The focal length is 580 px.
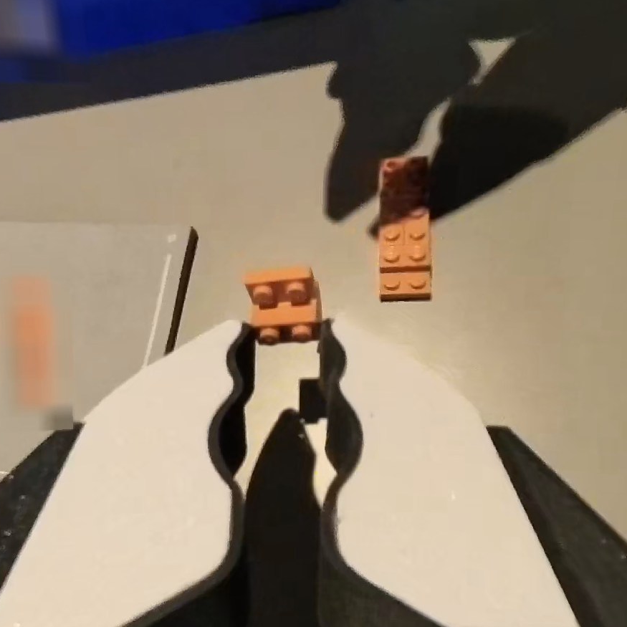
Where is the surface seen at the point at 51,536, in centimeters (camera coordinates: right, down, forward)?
(-3.4, 2.9, 7.0)

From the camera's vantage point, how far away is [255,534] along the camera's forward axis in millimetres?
162

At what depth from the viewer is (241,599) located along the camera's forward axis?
0.072 meters

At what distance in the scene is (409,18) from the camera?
0.240 meters

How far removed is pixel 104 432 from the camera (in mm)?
89

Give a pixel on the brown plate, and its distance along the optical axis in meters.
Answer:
(405,229), 0.193 meters

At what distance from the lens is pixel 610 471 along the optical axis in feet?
0.514

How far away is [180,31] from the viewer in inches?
9.89

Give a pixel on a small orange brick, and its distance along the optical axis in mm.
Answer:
(283, 314), 136 mm

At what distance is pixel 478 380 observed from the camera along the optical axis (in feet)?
0.568

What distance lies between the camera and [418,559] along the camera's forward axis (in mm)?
70
